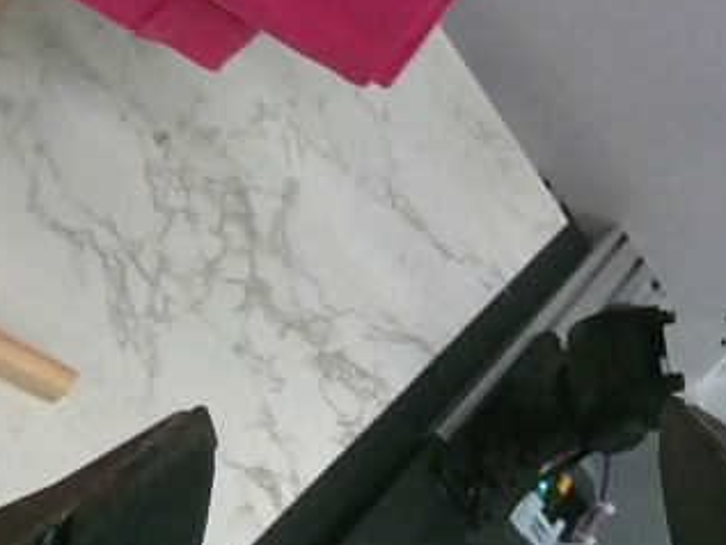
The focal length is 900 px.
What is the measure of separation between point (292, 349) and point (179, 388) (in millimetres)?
87

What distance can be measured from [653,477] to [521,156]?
319mm

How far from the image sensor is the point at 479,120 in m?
0.824

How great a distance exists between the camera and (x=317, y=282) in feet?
2.037

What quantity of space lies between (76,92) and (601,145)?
0.516m

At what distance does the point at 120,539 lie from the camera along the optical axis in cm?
10.7

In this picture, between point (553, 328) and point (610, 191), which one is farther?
point (610, 191)

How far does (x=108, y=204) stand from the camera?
54.2cm

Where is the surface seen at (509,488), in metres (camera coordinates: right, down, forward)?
(0.107, 0.157, 0.639)

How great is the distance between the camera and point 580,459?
674 millimetres

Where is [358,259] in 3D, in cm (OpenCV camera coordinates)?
(-0.2, -0.9, 65.4)

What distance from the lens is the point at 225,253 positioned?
0.582 metres

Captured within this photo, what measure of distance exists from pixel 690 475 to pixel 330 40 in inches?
11.70

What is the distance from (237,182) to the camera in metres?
0.611

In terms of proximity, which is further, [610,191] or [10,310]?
[610,191]

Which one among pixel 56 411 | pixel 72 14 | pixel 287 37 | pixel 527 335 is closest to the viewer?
pixel 287 37

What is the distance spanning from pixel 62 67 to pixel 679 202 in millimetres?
579

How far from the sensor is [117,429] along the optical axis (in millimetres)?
489

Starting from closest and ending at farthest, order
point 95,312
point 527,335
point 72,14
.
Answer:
1. point 95,312
2. point 72,14
3. point 527,335

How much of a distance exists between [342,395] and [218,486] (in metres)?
0.114

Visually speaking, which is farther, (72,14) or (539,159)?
(539,159)

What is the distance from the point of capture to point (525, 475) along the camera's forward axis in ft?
2.142

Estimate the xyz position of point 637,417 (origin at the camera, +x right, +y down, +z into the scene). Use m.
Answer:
(0.180, 0.095, 0.572)
